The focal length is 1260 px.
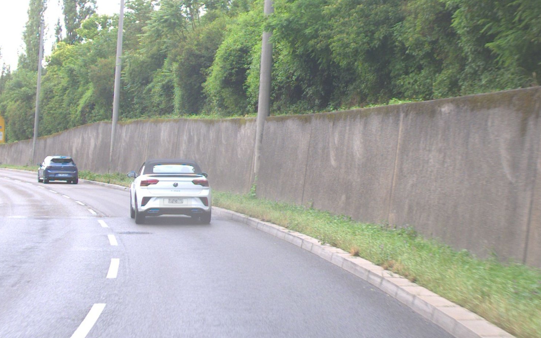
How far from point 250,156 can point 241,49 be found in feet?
20.6

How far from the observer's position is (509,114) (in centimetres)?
1603

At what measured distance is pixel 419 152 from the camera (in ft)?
69.2

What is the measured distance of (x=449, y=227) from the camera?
60.0 feet

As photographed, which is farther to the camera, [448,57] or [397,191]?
[448,57]

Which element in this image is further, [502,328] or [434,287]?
[434,287]

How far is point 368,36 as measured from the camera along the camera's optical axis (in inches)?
1109

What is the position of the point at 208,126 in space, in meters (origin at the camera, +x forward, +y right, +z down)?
(49.28, -2.41, -1.64)

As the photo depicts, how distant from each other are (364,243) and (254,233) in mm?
6750

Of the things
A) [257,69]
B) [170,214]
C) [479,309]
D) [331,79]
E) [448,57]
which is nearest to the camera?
[479,309]

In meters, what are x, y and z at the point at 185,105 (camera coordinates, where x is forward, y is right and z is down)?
(65.04, -4.36, -3.24)

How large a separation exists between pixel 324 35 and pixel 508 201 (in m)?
18.9

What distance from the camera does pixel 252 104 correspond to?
45951 mm

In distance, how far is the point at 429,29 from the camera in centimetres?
2402

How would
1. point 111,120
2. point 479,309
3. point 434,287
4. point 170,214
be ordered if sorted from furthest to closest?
point 111,120, point 170,214, point 434,287, point 479,309

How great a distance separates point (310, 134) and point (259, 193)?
5.21 metres

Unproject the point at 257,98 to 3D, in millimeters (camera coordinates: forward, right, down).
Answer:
(46520, -492, -2591)

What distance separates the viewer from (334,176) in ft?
93.8

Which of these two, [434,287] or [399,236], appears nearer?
[434,287]

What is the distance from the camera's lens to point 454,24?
79.4 feet

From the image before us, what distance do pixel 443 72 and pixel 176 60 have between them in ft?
132

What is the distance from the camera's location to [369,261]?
17410mm

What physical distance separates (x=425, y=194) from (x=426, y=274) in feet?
19.3
